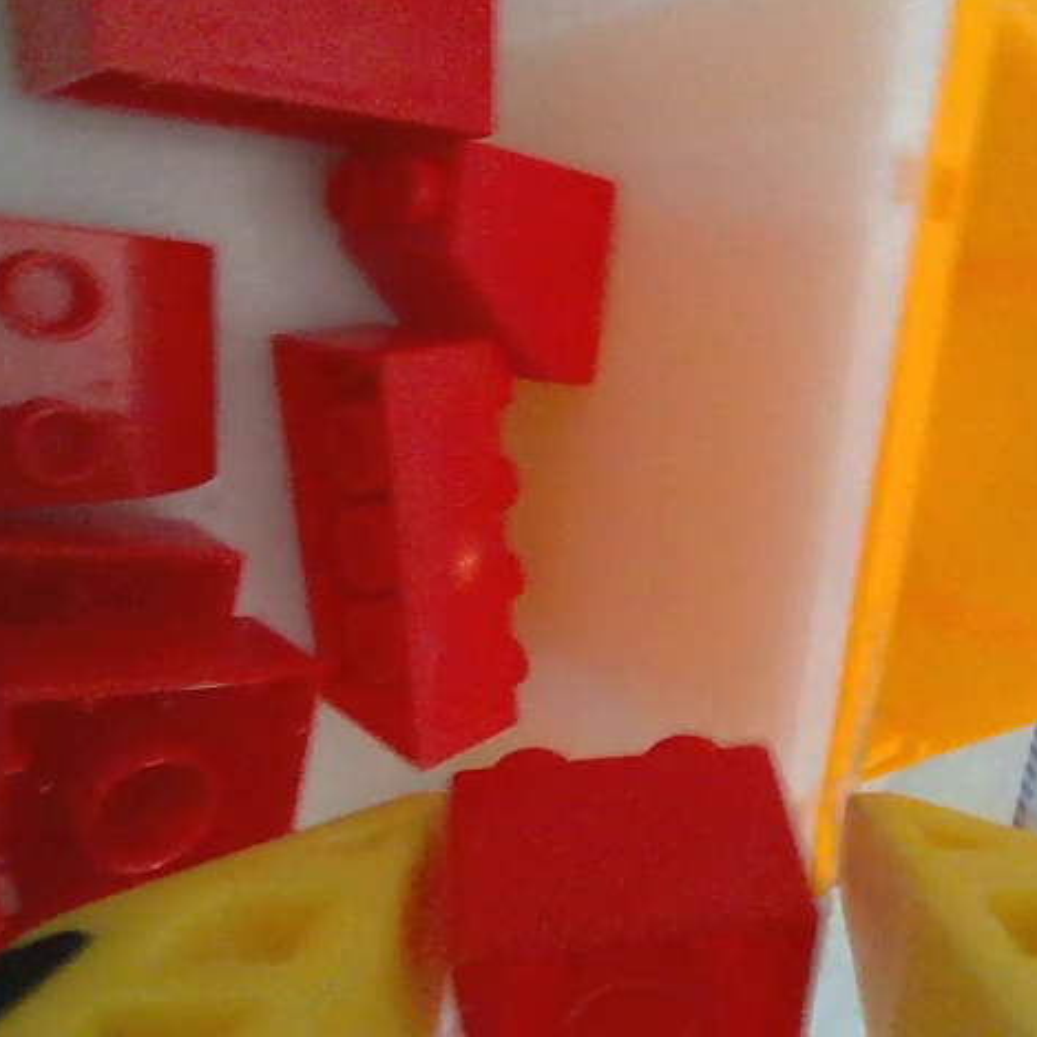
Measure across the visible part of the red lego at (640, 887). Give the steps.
True span ≈ 3.1 cm
Edge pixels: (445, 887), (810, 887)
Span in pixels = 810 − 445 = 365 px
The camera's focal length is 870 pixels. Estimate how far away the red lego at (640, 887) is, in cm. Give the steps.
Distance = focal length × true span ÷ span in pixels = 870 × 3.1 ÷ 365 = 7.4 cm
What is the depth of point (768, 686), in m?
0.133
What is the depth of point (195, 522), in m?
0.128
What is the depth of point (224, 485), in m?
0.132
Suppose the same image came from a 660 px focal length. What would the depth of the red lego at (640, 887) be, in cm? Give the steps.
Distance = focal length × true span ÷ span in pixels = 660 × 3.1 ÷ 365 = 5.6 cm
